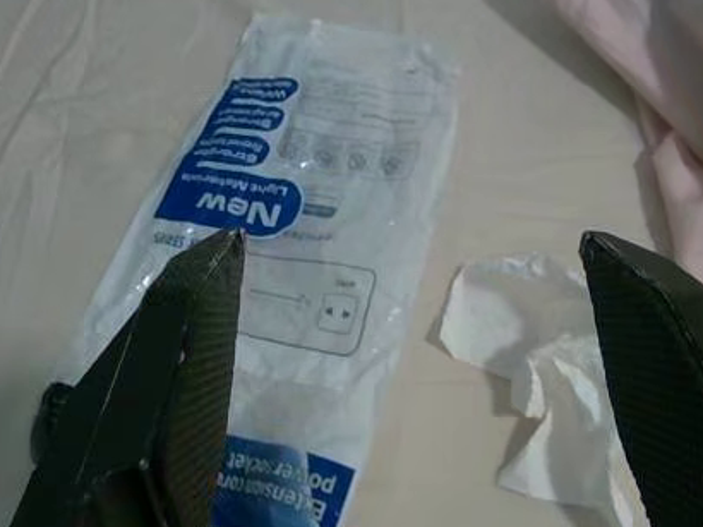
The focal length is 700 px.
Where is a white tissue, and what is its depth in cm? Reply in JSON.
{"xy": [516, 318], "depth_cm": 37.7}
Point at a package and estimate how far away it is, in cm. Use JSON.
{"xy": [318, 155], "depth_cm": 43.9}
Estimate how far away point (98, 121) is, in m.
0.482
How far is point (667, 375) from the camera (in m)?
0.082
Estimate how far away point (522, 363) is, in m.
0.349
